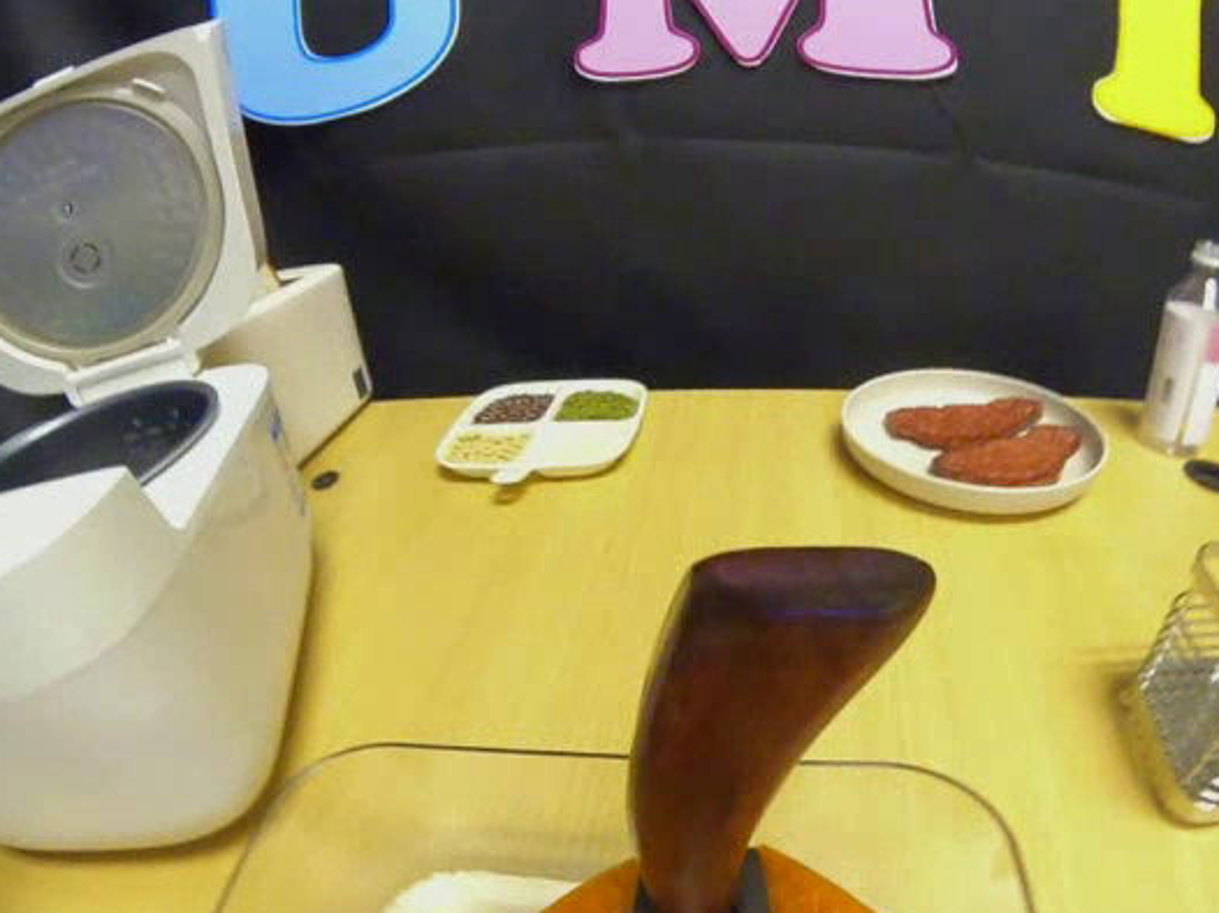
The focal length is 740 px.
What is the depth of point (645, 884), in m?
0.11
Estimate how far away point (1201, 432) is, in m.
0.49
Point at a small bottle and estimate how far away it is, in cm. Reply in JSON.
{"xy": [1203, 311], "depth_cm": 43.6}
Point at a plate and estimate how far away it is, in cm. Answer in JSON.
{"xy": [935, 385], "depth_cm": 57.7}
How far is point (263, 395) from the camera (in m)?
0.34
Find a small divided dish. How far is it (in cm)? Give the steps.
Location: (555, 427)
Endpoints: (439, 441), (640, 422)
Span in pixels = √((640 − 439)² + (441 − 422)²) = 202 px
Real span ≈ 16.2 cm
Depth = focal length × real span / span in pixels = 740 × 16.2 / 202 = 59.3 cm
